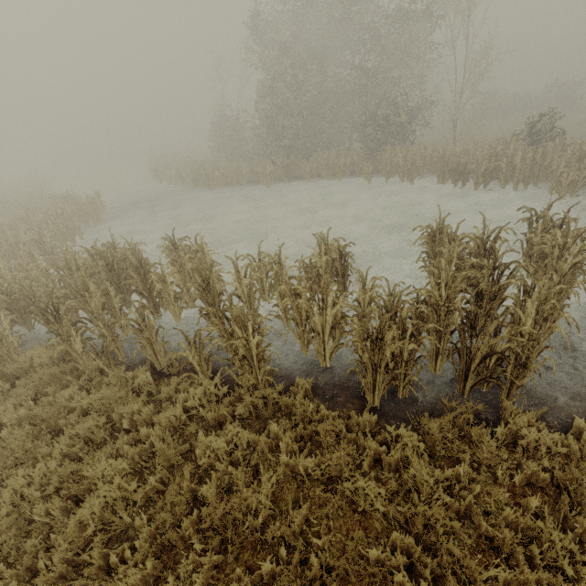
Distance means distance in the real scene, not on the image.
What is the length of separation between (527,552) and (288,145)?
25.4 m

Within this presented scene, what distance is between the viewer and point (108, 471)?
3949mm

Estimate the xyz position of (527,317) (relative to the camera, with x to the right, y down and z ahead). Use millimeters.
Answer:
(3579, 370, 4465)

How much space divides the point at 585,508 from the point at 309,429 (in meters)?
3.20

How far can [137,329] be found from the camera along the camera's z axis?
6.02 meters

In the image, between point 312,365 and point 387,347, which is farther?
point 312,365

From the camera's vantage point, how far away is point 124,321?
219 inches

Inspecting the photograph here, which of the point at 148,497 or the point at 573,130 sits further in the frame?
the point at 573,130

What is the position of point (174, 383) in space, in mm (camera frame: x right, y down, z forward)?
(-2357, 1793, 5824)

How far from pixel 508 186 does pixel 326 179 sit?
1110cm

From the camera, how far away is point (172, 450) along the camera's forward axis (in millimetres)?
4449

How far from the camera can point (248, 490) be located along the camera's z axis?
3.63m

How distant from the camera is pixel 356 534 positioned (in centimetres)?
311

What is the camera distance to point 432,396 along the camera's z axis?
493cm

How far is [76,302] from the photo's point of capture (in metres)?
6.42

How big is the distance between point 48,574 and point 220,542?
6.53ft

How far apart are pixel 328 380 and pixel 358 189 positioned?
1500cm

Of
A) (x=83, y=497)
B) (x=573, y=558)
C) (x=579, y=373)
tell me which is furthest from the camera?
(x=579, y=373)

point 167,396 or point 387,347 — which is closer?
point 387,347

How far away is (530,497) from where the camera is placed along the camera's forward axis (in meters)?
3.30

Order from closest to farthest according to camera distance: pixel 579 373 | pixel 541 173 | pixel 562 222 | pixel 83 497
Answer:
pixel 83 497 < pixel 579 373 < pixel 562 222 < pixel 541 173

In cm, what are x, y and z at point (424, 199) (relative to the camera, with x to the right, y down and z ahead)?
(646, -461, 1440)

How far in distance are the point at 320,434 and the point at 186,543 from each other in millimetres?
2079
